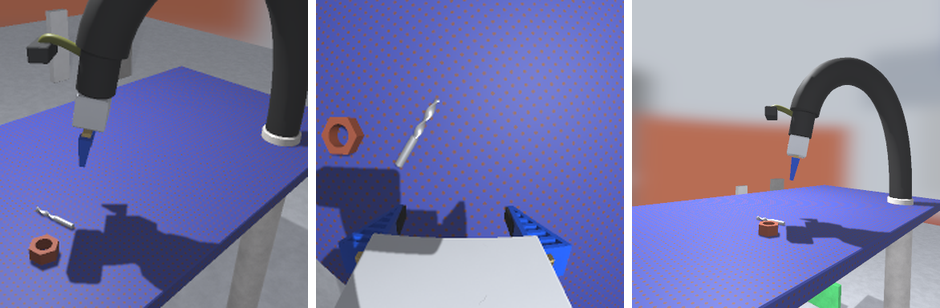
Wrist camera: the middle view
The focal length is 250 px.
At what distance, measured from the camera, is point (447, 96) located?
0.249 meters

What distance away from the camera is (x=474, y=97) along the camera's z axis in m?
0.249

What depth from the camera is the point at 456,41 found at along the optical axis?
0.792ft

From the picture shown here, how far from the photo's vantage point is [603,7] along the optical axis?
0.237 m

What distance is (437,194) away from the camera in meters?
0.261

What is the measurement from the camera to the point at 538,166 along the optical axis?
25.9cm

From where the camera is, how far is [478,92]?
0.815 feet

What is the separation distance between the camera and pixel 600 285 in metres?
0.282

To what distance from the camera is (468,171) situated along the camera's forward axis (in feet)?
0.848
